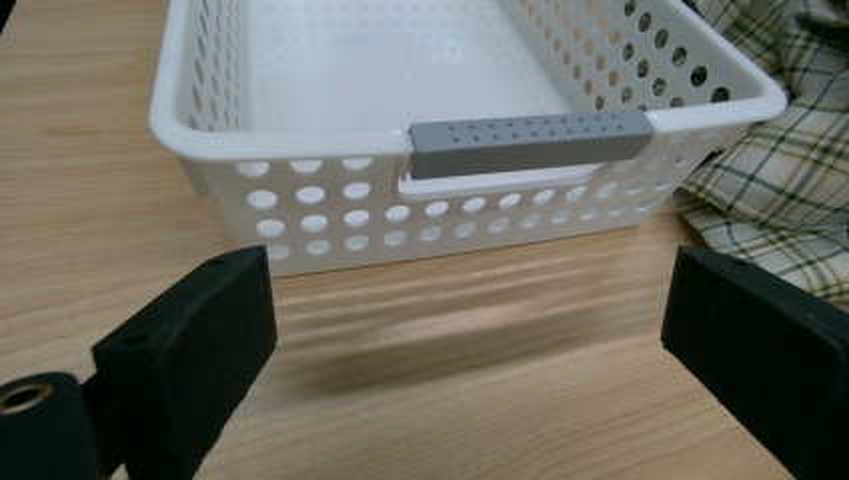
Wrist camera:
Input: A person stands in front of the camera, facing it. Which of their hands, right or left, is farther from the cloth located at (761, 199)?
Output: Right.
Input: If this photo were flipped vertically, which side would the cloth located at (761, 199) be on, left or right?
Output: Right.
